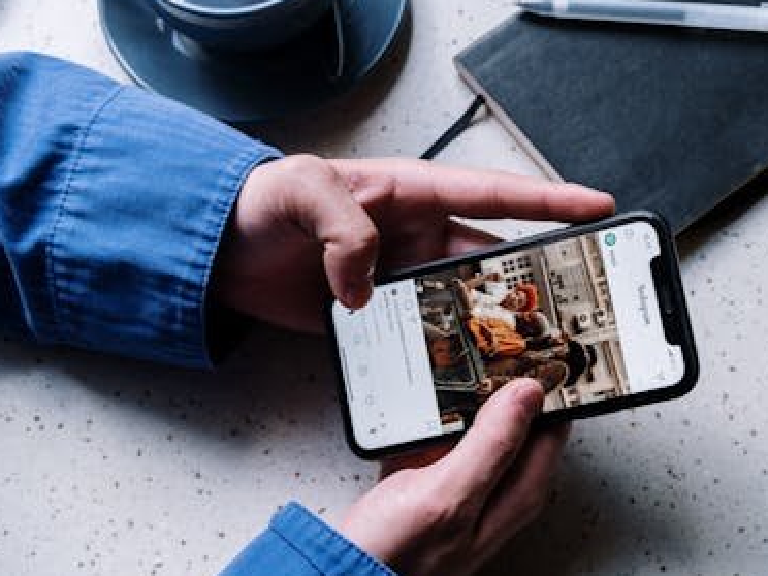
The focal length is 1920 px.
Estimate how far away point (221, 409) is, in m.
0.839
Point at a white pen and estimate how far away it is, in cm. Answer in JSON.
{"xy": [694, 13], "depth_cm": 86.0}
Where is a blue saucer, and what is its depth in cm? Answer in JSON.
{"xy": [281, 67], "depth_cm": 86.2}
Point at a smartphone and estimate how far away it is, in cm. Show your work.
Location: (519, 331)
Edges: (341, 376), (680, 290)
Size in pixels = sqrt((680 - 341)^2 + (376 - 290)^2) = 350 px
Actual size: about 14.7 cm
Depth = focal length * actual size / size in pixels = 1920 * 14.7 / 350 = 80.6 cm
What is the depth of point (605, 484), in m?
0.827
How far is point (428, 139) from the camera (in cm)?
87.0
